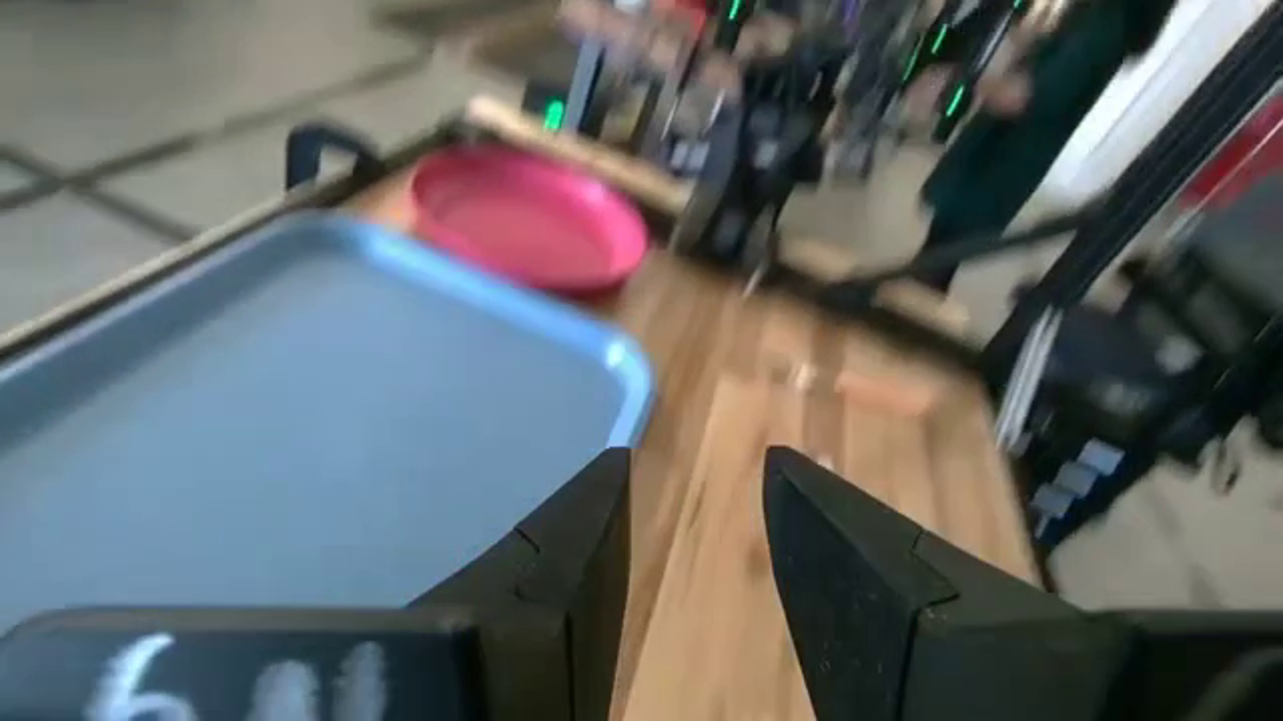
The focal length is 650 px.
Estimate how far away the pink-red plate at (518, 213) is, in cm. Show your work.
Actual span ≈ 25.0 cm
Opposite edges: (414, 181), (642, 257)
Span in pixels = √((642 - 414)² + (257 - 181)²) = 240 px
Depth = focal length · actual span / span in pixels = 650 · 25.0 / 240 = 67.7 cm
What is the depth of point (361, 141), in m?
0.668
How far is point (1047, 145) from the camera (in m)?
1.636
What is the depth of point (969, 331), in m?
0.851
